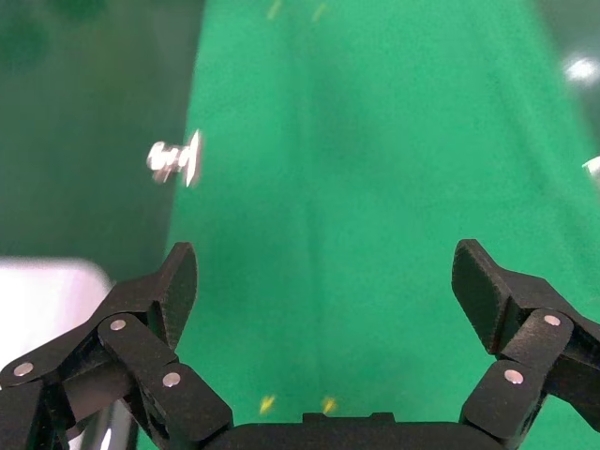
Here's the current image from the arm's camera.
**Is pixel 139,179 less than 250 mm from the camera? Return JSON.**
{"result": false}

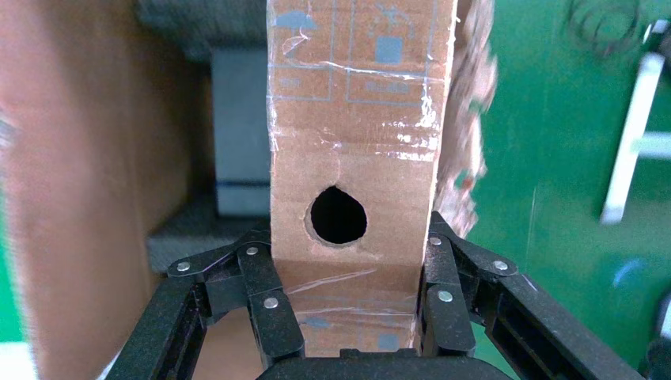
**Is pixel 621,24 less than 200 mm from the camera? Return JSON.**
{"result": false}

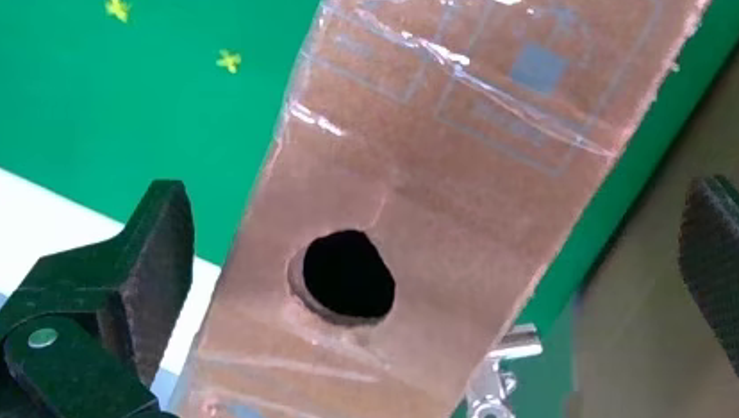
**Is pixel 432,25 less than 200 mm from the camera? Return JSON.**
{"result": true}

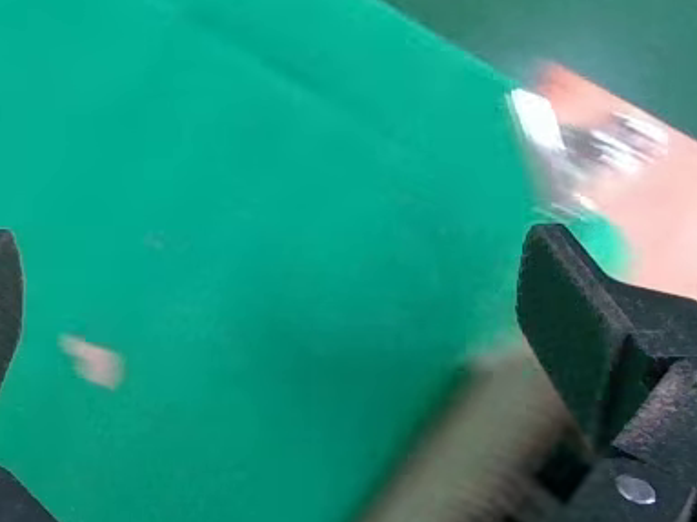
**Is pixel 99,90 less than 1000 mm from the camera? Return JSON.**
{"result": true}

